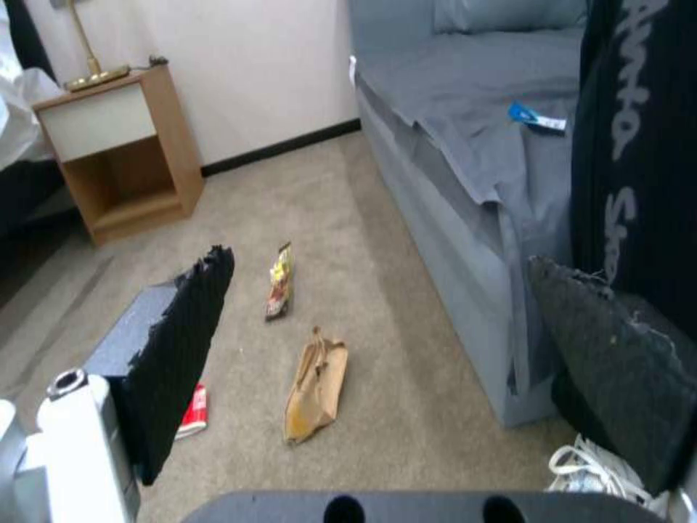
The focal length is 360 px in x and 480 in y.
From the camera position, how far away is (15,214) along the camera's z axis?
4.055 ft

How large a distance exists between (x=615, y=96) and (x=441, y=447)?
0.44 metres

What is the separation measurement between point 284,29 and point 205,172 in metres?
0.67

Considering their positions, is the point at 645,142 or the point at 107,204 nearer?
the point at 645,142

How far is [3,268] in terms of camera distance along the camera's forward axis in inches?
60.14

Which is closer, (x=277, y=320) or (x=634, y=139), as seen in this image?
(x=634, y=139)

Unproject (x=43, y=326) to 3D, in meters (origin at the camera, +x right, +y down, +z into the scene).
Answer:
(-0.979, 0.149, 1.123)

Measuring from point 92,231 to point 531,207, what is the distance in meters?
1.67

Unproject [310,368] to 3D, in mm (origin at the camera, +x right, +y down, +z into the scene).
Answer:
(-75, 151, 682)

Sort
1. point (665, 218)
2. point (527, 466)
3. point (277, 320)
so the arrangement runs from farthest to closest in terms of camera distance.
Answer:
1. point (277, 320)
2. point (527, 466)
3. point (665, 218)

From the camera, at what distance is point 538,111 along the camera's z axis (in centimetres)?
61.4

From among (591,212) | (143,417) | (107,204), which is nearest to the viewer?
(143,417)

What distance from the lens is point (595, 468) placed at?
1.278ft

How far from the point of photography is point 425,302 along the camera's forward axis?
84.3 cm

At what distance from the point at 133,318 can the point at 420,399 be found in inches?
24.93

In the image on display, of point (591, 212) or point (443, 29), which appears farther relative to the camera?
point (443, 29)

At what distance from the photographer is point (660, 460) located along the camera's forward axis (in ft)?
0.24

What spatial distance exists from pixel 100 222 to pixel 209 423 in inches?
45.35

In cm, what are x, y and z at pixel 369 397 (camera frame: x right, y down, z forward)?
(3.8, 19.4, 68.6)

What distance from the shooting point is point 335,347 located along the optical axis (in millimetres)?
730

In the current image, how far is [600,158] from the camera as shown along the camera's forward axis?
0.34 metres

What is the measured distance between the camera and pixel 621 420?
0.08 meters

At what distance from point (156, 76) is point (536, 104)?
1443 mm
